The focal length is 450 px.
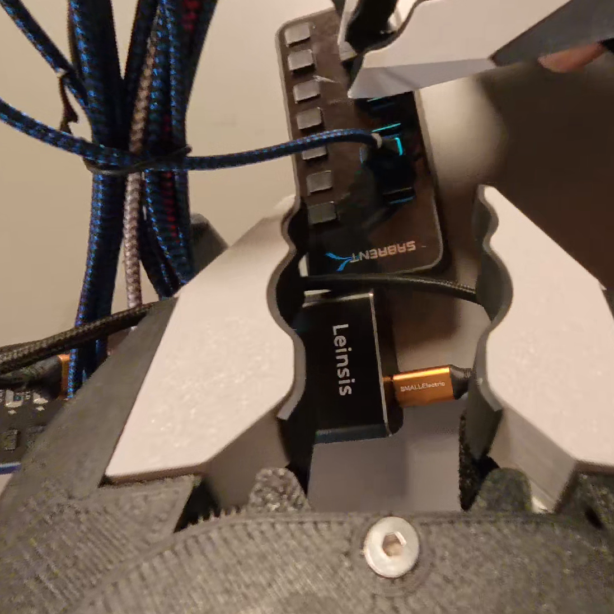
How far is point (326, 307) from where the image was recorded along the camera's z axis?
0.518 feet

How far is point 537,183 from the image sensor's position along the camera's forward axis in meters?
0.15

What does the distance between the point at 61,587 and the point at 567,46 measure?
0.400 feet

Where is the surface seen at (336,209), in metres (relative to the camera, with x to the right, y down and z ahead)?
(0.012, -0.036, 0.158)

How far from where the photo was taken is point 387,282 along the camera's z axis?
0.15 meters

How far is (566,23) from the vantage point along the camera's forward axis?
0.08 metres

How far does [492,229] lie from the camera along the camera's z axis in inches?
4.23

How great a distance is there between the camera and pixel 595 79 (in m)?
0.14

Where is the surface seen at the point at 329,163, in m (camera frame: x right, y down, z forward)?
(0.009, -0.054, 0.160)

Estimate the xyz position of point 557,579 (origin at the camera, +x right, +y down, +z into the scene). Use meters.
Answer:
(0.027, 0.028, 0.048)

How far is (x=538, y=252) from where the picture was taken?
0.10 meters

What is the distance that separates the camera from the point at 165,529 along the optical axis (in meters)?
0.07

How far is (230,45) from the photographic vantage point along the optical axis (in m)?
0.20
